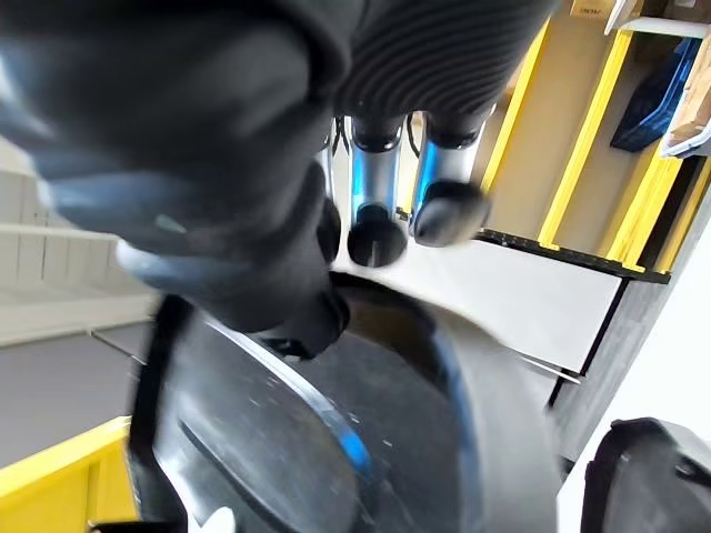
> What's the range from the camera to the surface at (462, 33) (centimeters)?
6.2 cm
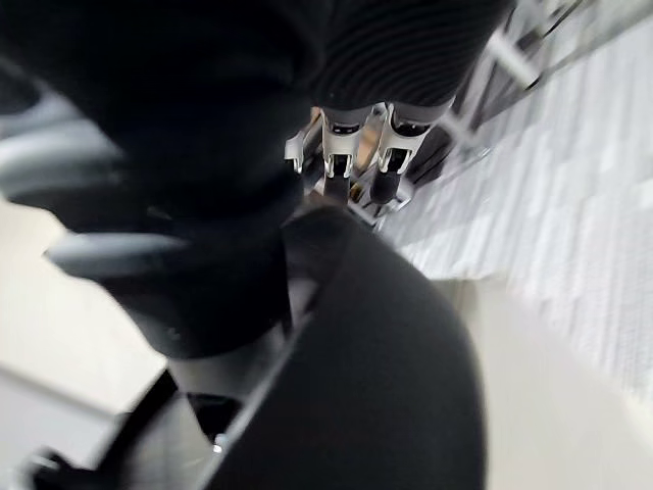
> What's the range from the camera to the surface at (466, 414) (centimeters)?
8.5 cm
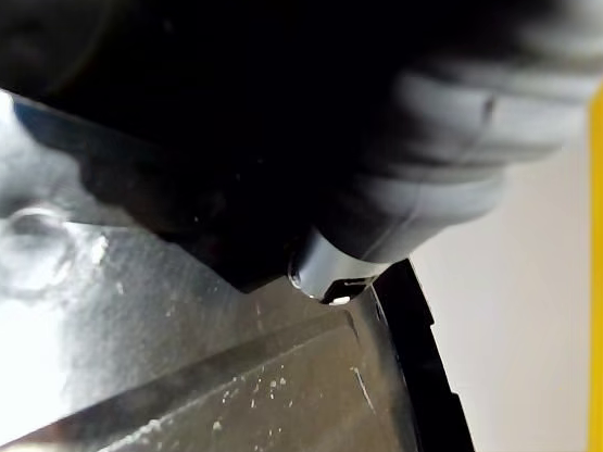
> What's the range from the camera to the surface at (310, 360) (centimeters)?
11.5 cm
